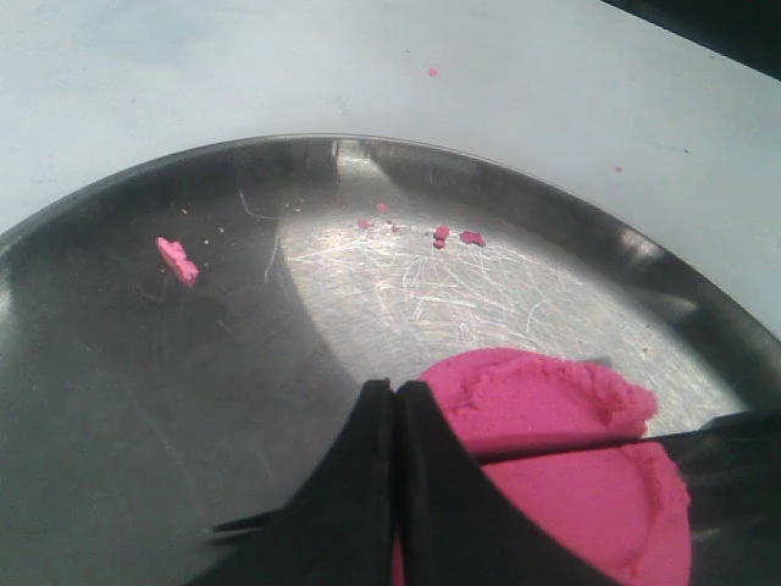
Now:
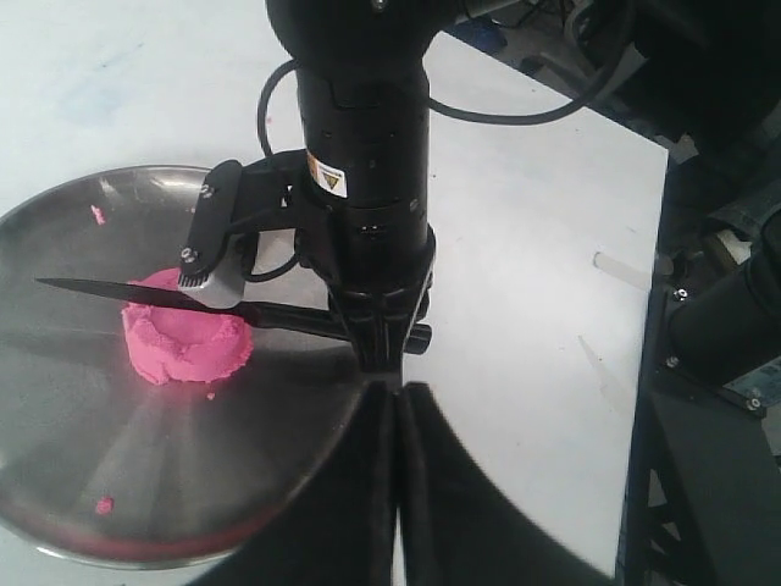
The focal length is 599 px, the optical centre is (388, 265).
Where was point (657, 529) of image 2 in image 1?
out of view
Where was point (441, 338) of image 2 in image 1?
out of view
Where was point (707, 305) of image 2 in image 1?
out of view
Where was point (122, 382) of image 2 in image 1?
out of view
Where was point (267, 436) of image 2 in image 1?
out of view
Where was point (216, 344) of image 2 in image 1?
[670, 529]
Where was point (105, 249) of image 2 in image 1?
[259, 305]
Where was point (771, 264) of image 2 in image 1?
out of view
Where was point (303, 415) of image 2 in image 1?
out of view
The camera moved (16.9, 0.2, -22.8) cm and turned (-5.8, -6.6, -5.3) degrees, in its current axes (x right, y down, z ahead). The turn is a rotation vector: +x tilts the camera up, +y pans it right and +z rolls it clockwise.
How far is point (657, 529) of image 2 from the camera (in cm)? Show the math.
In image 1: out of view, so can't triangulate
Estimated depth ≈ 40.5 cm
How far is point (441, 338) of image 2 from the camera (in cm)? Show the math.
In image 1: out of view, so can't triangulate
Estimated depth ≈ 43.6 cm
